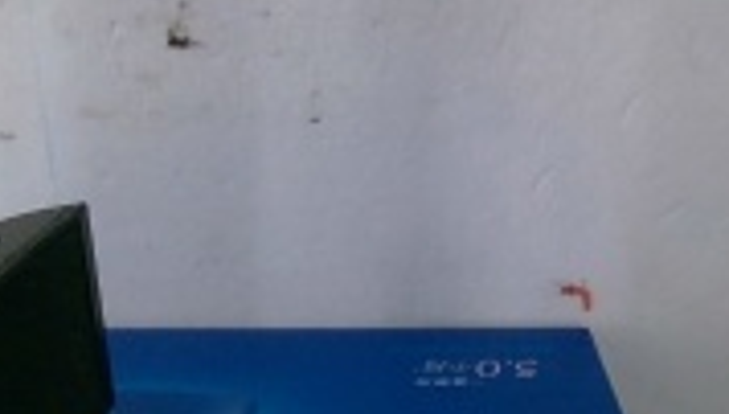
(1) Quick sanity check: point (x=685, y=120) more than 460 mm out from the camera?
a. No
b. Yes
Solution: a
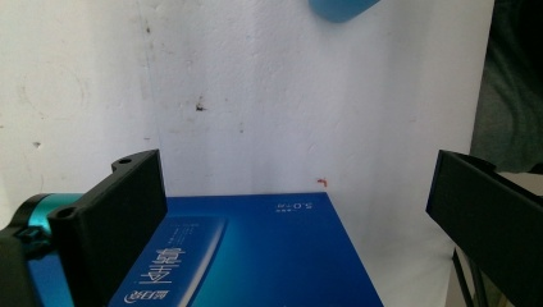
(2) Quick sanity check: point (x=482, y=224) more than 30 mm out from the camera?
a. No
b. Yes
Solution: b
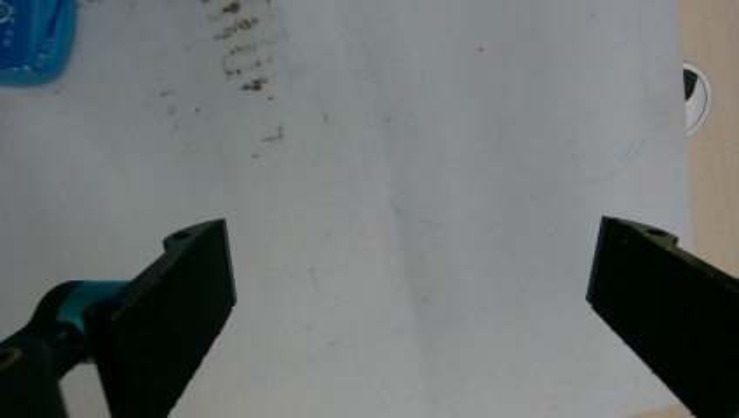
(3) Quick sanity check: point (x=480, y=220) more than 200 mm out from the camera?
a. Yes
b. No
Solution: a
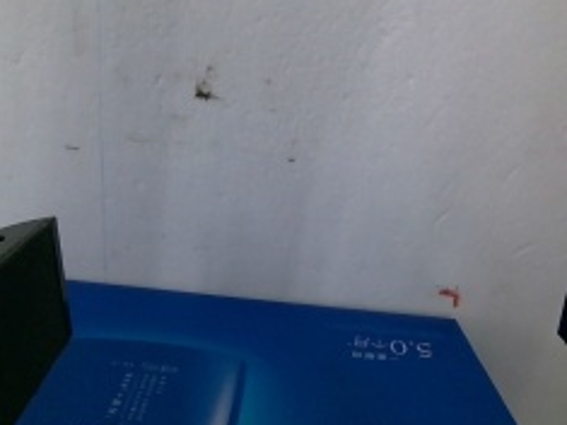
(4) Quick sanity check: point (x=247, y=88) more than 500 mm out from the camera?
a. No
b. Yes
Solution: a
